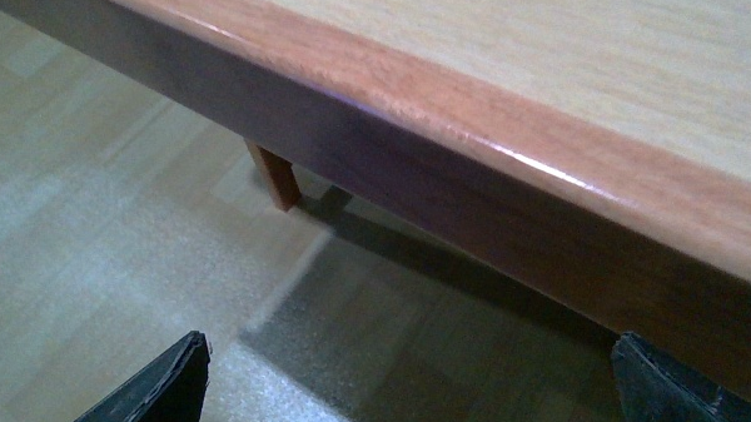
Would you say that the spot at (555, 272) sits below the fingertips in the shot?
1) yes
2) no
2
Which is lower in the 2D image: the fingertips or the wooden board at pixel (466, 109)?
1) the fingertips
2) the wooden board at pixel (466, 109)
1
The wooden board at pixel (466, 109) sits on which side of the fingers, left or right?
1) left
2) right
2
